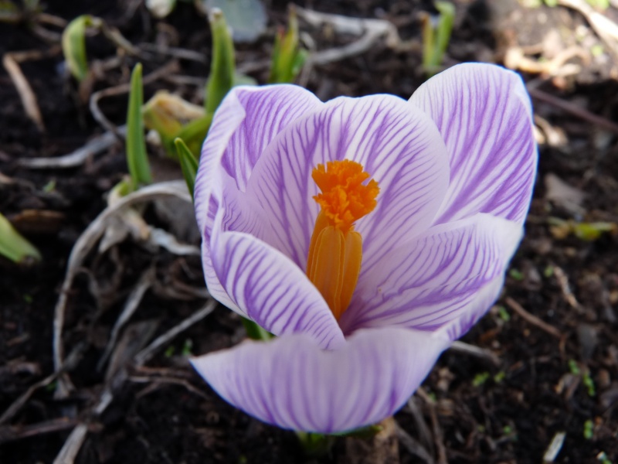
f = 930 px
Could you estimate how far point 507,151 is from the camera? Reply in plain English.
The camera sees point 507,151 at a depth of 5.6 in.

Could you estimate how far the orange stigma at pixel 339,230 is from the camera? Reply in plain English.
The camera sees the orange stigma at pixel 339,230 at a depth of 5.6 in.

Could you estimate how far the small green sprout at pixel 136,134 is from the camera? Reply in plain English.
The camera sees the small green sprout at pixel 136,134 at a depth of 7.2 in.

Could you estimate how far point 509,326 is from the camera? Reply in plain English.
The camera sees point 509,326 at a depth of 7.9 in.

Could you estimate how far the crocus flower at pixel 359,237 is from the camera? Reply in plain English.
The camera sees the crocus flower at pixel 359,237 at a depth of 5.7 in.

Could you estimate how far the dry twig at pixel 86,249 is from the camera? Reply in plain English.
The camera sees the dry twig at pixel 86,249 at a depth of 7.5 in.

